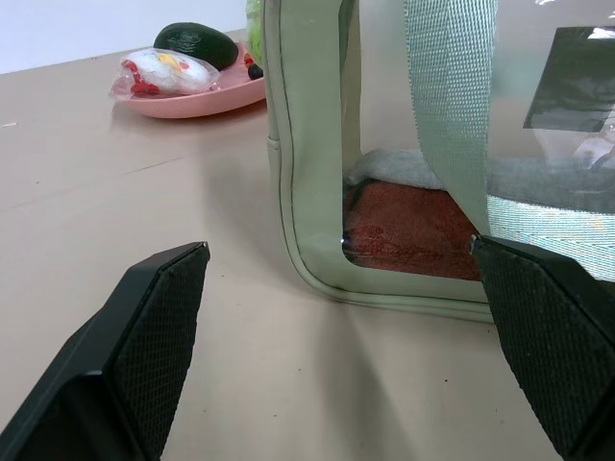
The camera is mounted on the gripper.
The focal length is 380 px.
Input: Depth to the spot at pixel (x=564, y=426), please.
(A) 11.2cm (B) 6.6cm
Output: (B) 6.6cm
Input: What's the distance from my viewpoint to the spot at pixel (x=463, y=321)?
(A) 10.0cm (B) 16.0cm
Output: (B) 16.0cm
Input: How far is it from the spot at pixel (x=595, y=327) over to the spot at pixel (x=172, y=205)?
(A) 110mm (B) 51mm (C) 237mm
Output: (C) 237mm
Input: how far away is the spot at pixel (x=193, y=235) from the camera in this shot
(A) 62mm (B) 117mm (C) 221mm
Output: (C) 221mm
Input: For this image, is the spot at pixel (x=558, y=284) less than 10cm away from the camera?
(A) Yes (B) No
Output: (A) Yes
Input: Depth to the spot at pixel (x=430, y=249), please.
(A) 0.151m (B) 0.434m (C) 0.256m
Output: (A) 0.151m
